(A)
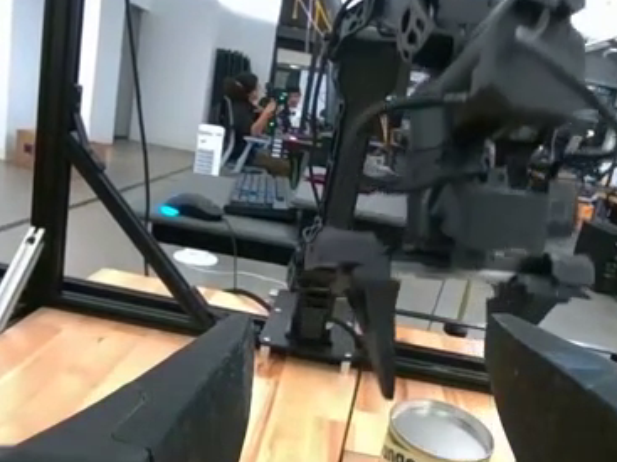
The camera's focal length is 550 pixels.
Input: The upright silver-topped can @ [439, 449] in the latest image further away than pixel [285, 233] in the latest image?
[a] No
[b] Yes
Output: [a]
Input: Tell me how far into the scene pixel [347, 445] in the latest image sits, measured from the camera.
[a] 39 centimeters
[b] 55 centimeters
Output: [b]
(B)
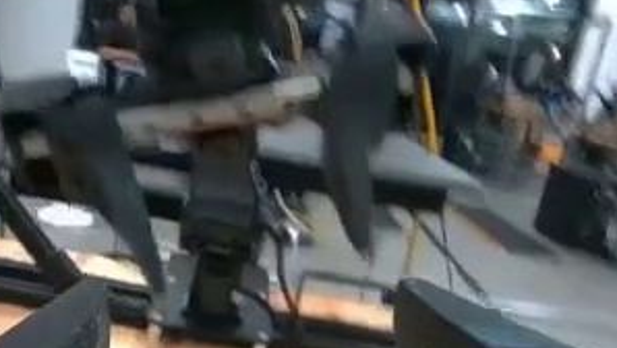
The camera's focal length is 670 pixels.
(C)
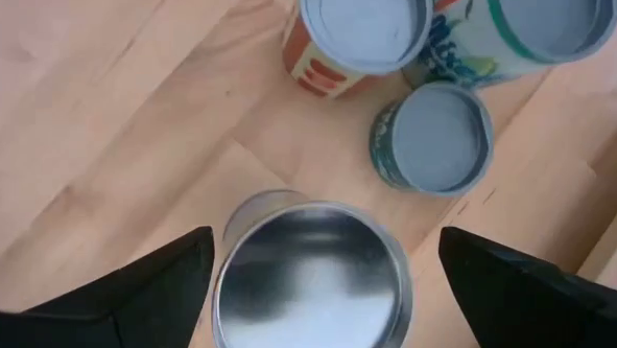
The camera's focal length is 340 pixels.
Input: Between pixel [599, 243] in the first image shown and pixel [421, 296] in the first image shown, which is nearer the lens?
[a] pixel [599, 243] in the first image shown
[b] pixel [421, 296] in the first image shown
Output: [b]
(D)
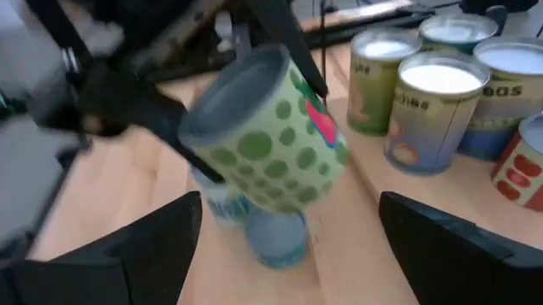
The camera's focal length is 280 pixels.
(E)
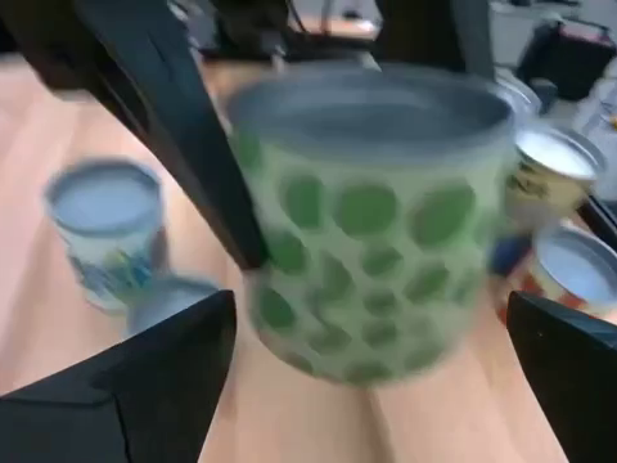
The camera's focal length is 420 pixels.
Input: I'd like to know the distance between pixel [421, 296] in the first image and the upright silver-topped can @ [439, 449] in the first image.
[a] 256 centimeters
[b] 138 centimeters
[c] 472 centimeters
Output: [a]
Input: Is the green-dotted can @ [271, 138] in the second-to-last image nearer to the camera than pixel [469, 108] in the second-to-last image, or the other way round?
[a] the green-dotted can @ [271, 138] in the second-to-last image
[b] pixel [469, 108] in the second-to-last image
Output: [a]
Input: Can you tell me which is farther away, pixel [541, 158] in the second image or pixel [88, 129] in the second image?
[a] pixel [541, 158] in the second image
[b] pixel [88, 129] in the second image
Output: [a]
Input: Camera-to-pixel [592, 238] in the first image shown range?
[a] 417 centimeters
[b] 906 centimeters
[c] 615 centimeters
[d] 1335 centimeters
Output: [a]
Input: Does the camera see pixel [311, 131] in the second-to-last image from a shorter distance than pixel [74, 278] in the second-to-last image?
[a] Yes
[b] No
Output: [b]
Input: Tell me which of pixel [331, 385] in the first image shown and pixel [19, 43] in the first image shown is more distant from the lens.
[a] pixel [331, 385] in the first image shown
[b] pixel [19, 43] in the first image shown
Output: [b]
